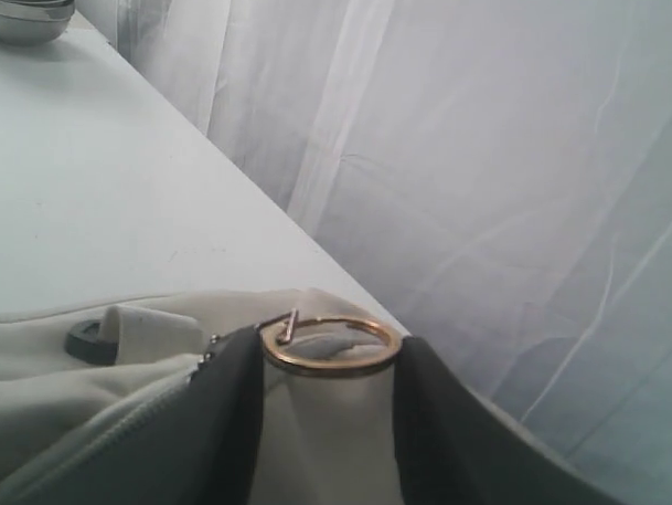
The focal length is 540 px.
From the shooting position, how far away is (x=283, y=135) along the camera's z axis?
698 millimetres

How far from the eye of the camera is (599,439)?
492mm

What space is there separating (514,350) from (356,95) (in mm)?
311

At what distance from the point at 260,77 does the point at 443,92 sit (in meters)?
0.285

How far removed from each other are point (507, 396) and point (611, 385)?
105 mm

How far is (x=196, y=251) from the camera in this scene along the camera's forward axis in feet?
1.689

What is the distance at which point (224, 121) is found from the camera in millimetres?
785

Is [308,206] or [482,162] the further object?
[308,206]

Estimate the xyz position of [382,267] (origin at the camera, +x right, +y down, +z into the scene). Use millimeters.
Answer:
(53, 18, 629)

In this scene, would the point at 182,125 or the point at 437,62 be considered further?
the point at 182,125

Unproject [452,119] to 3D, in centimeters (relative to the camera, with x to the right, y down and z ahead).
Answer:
(11.2, -12.7, 51.6)

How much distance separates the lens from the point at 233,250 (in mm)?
533

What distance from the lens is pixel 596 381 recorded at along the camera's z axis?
482 mm

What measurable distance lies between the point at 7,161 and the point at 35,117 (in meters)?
0.106

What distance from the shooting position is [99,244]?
0.486 meters

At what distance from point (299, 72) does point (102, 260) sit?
32.7cm

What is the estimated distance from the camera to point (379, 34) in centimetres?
55.2

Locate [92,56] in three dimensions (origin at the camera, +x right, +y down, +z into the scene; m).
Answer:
(-0.369, -0.296, 0.815)

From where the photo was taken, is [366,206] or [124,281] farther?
[366,206]

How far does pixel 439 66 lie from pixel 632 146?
0.186 m

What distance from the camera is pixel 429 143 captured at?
54.1 centimetres
